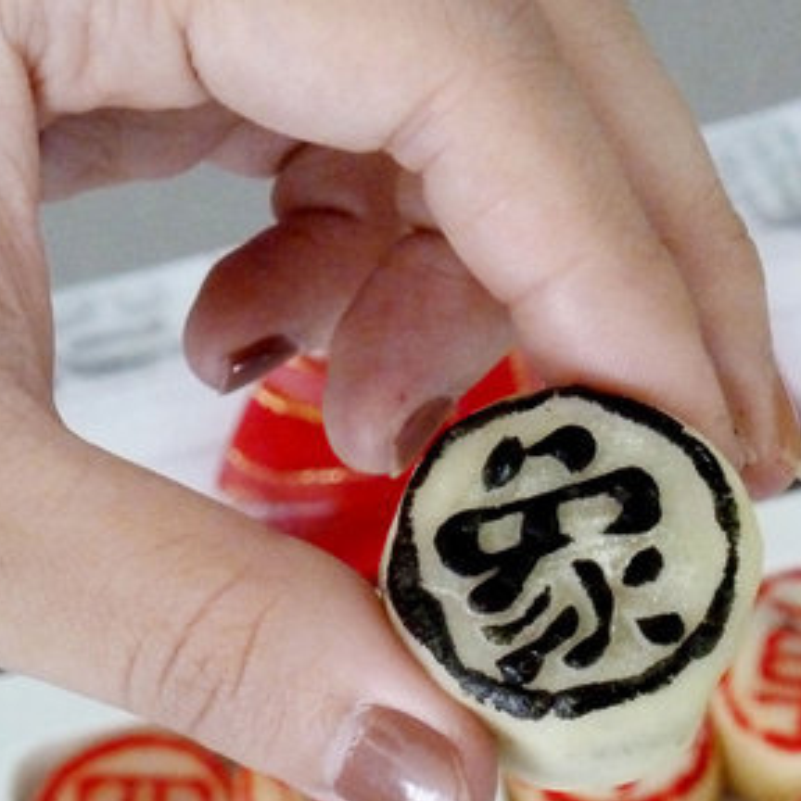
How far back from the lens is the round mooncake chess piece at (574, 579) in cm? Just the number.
29.5

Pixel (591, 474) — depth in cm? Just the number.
30.1

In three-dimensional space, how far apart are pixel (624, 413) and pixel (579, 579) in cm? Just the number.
2.1

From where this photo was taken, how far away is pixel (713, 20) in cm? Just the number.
43.6

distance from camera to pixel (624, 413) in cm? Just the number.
30.7

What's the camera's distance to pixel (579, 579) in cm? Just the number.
29.5

